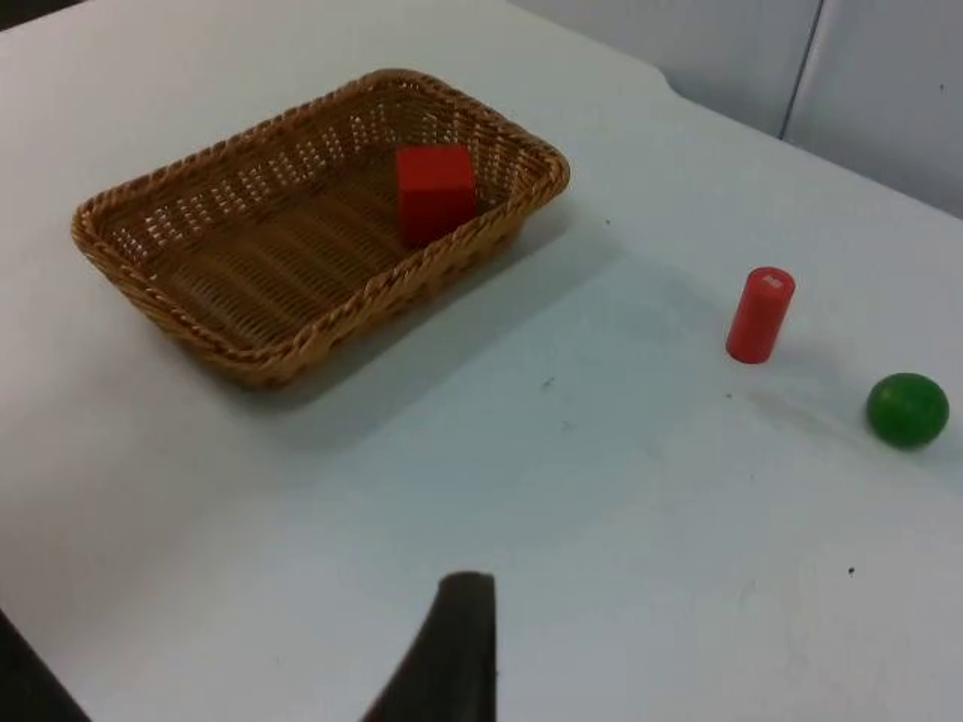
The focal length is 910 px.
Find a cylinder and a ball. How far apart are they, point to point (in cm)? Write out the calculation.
Cylinder: pixel (760, 315), depth: about 56.2 cm
Ball: pixel (906, 411), depth: about 52.7 cm
Gap across the image: about 9.2 cm
Depth gap = 56.2 - 52.7 = 3.5 cm
Distance = sqrt(gap across the image^2 + depth gap^2) = sqrt(9.2^2 + 3.5^2) = 9.8 cm
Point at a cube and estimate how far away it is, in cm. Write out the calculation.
Location: (438, 190)
Opposite edges: (398, 197), (476, 194)
Size in pixels = sqrt((476 - 398)^2 + (197 - 194)^2) = 78 px
Physical size: about 5.2 cm
Distance = focal length * physical size / size in pixels = 910 * 5.2 / 78 = 60.7 cm
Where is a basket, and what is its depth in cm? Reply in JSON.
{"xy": [408, 288], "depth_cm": 56.3}
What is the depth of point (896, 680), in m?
0.447
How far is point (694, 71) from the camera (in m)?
0.826
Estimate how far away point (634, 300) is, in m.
0.631
